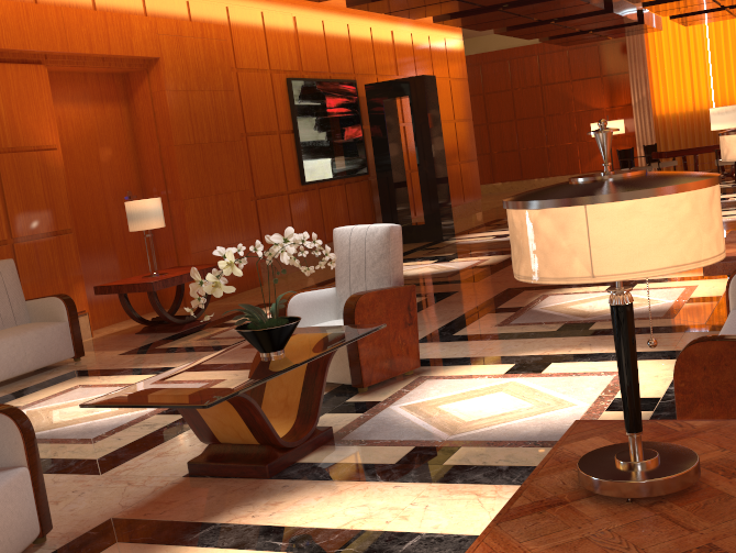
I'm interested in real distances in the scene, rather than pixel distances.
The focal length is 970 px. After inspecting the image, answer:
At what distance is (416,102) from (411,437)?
33.9ft

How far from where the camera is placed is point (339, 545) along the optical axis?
3600mm

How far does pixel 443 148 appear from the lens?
15.0 meters

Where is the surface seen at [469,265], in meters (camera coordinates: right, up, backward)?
(1.19, 0.13, -11.34)

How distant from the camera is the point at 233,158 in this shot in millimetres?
11706

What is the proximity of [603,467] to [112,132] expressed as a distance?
9.33 meters

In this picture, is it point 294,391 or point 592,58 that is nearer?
point 294,391

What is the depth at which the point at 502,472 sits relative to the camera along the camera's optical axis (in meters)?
4.14

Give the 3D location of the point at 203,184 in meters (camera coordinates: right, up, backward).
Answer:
(-1.86, 1.05, -11.15)

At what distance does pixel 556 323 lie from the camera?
718 cm

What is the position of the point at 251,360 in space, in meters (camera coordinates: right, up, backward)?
(-0.57, -0.41, -4.81)

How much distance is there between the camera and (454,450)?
178 inches

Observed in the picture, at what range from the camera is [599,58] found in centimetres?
2461

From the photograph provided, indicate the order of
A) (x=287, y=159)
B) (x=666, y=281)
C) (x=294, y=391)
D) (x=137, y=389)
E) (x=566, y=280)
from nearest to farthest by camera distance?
1. (x=566, y=280)
2. (x=137, y=389)
3. (x=294, y=391)
4. (x=666, y=281)
5. (x=287, y=159)

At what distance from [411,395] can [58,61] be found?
572 centimetres

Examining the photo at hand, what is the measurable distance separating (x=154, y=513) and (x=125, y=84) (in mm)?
7502

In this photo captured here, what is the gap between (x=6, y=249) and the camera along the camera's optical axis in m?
8.75

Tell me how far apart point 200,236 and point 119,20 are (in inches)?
96.9

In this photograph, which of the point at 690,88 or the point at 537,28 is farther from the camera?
the point at 690,88

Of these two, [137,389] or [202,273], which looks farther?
[202,273]

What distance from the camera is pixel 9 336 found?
7.76m

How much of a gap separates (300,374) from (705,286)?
424cm

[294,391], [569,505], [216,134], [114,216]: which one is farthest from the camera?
[216,134]
